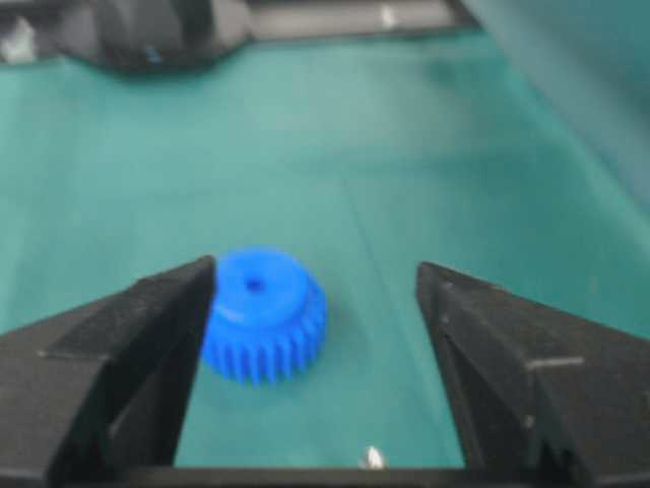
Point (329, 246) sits 18 inches from the camera.
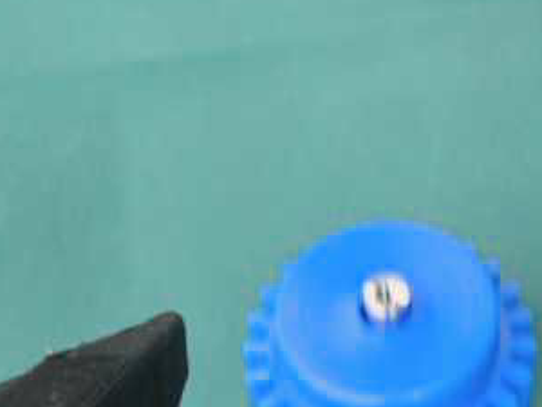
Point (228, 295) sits 14 inches from the camera.
